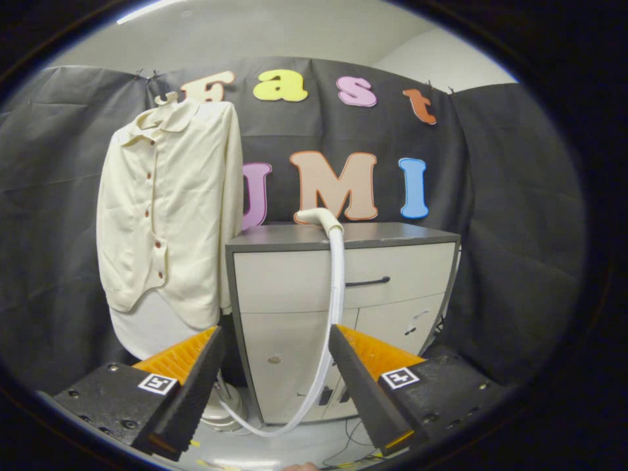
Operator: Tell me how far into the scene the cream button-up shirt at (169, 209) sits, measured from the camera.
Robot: 36.5 cm.
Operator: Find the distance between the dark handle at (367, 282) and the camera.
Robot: 40.1 cm.
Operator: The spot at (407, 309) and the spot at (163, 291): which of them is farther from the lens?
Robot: The spot at (407, 309).
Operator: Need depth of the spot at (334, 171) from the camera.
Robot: 77.2 cm.
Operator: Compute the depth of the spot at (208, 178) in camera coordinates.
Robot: 37.7 cm.
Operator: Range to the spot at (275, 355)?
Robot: 41.9 cm.
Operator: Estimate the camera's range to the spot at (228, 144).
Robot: 40.4 cm.
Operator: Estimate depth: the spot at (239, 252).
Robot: 36.3 cm.
